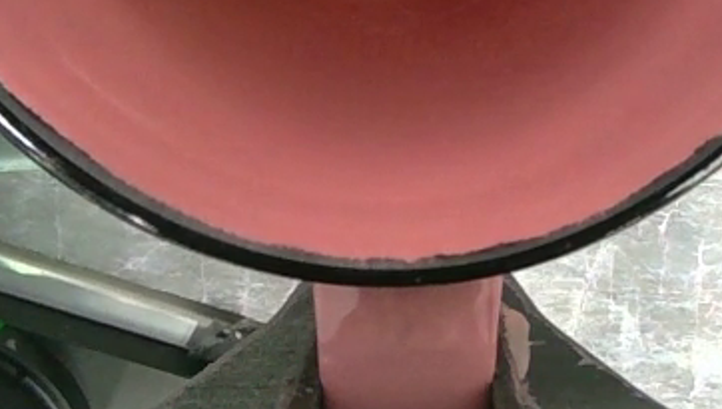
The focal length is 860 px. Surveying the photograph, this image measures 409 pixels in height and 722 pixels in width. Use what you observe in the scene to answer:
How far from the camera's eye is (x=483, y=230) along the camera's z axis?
7.9 cm

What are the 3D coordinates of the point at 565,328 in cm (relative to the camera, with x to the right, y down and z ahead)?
(5.4, 3.2, 22.4)

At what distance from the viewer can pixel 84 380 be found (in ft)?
0.728

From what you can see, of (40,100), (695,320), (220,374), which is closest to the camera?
(40,100)

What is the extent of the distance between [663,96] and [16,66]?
0.197 feet

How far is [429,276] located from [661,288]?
0.162 metres

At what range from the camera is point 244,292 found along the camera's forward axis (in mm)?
219

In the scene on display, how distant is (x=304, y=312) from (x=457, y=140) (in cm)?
3.5

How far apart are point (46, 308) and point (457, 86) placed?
0.500 feet

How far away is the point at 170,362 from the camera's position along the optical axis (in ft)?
0.733

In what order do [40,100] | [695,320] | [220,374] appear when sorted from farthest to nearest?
[695,320]
[220,374]
[40,100]

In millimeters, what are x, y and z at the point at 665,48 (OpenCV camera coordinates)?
(32, -17, 89)

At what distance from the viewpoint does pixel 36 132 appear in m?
0.071

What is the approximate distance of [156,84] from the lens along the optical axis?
0.282 feet

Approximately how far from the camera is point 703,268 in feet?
0.713

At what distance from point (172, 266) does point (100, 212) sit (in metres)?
0.021

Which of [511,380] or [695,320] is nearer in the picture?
[511,380]

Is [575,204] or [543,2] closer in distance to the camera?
[575,204]

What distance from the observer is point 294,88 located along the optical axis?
0.326 feet

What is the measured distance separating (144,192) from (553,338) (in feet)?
0.177

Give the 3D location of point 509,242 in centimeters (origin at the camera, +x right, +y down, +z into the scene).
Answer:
(1.3, 0.3, 7.7)

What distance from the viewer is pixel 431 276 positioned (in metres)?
0.076
